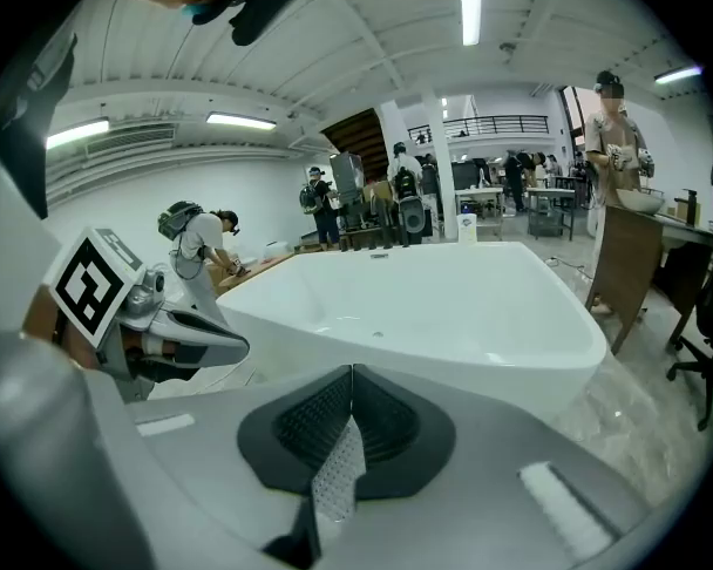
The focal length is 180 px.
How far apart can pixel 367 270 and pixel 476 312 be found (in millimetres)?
619

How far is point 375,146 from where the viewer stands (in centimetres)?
346.4

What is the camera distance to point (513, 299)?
63.5 cm

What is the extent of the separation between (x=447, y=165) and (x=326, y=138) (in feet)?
10.11

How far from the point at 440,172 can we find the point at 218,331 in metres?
3.20

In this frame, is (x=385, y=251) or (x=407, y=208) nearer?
(x=385, y=251)

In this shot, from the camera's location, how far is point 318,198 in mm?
2545

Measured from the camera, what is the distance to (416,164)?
6.293 feet

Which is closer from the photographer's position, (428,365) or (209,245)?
(428,365)

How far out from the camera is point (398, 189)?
203.5cm

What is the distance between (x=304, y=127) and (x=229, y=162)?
5.559 feet

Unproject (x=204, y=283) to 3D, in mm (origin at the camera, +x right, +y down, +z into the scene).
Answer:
(-1318, -6, 1252)

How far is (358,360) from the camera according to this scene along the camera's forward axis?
0.40 m

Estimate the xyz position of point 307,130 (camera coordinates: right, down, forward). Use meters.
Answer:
(-0.993, -3.154, 2.829)

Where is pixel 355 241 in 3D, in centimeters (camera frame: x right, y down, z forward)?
(-1.2, -89.2, 350.3)

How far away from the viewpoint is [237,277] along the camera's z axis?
1.70 meters

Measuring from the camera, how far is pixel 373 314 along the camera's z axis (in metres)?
1.08

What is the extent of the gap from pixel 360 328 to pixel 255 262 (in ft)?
7.88

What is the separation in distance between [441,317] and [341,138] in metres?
4.30

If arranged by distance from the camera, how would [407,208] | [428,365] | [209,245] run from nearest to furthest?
[428,365] < [209,245] < [407,208]

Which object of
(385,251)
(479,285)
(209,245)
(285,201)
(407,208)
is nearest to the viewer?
(479,285)

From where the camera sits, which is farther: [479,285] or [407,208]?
[407,208]

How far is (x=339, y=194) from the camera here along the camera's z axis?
11.345ft
